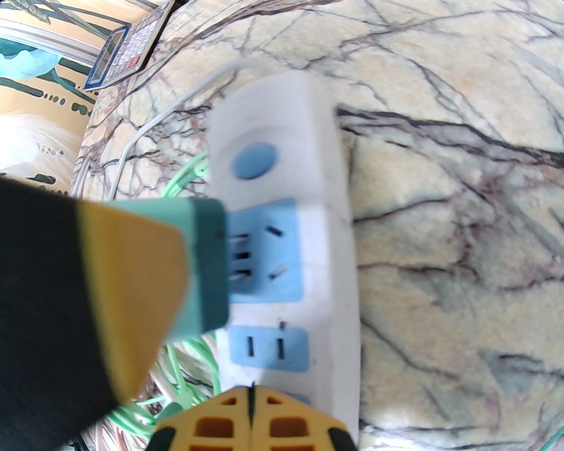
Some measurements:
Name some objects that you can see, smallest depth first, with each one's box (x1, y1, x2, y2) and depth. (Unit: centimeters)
- white power strip: [208, 71, 360, 440], 10.2 cm
- calculator: [84, 0, 183, 91], 35.1 cm

